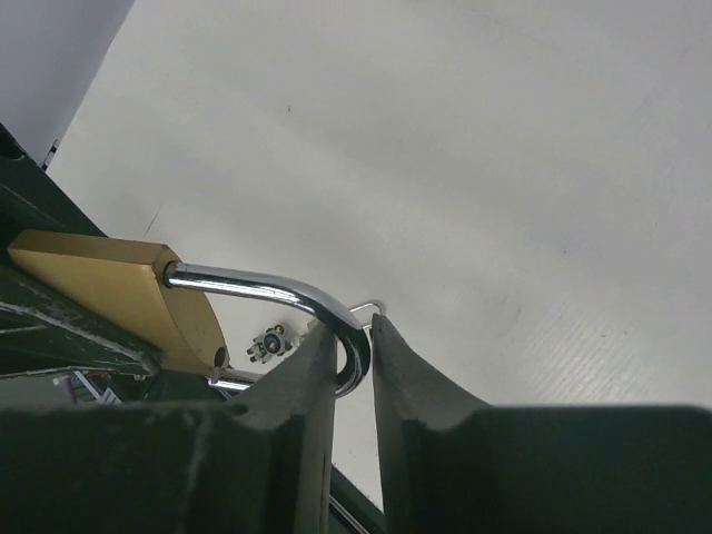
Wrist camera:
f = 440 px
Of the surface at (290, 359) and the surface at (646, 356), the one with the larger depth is the surface at (646, 356).
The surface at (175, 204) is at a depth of 524mm.
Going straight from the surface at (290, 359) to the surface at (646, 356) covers 357mm.
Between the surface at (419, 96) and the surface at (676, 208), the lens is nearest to the surface at (676, 208).
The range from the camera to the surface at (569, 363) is 370mm.
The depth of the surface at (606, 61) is 370mm.
